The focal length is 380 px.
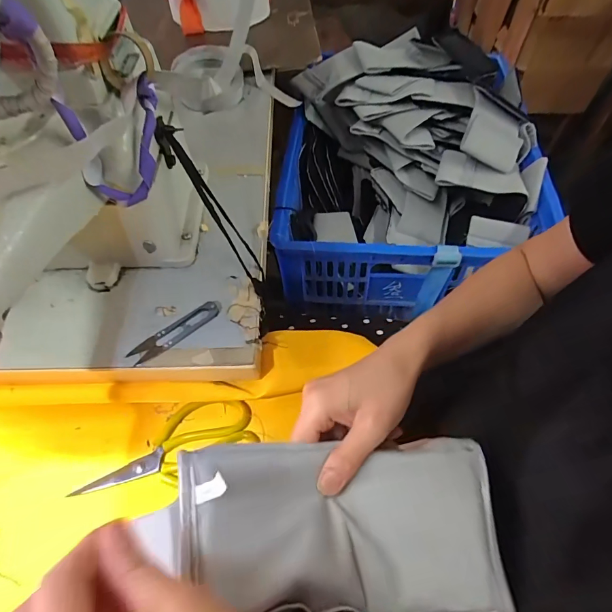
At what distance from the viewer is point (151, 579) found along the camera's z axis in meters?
0.17

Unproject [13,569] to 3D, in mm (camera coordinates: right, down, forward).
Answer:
(-270, 243, 355)

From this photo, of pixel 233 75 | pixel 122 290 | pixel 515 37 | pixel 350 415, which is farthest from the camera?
pixel 515 37

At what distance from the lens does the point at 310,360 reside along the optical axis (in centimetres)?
44.9

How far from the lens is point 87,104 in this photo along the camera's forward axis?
31.7 cm

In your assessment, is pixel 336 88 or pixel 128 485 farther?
pixel 336 88

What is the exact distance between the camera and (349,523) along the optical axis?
276 mm

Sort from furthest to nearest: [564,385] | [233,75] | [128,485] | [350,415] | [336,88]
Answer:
1. [336,88]
2. [233,75]
3. [128,485]
4. [350,415]
5. [564,385]

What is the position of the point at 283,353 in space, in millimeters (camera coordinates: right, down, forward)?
(-26, 53, 432)

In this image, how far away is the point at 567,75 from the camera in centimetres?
118.6

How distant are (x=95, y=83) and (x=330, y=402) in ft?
1.05

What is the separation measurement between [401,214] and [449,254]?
21.6 centimetres

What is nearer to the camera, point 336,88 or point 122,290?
point 122,290

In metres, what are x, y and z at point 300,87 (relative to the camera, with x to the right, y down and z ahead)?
(-0.013, -0.477, 0.838)

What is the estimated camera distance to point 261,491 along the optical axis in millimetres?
249

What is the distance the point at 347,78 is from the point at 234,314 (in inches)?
25.19

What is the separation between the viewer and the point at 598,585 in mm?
188

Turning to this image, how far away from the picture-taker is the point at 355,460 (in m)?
0.28

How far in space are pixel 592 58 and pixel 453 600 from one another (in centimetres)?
151.5

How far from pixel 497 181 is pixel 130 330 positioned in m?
0.64

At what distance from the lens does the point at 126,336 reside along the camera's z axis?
408 mm

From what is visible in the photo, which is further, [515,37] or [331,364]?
[515,37]

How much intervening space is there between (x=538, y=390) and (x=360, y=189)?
690 millimetres
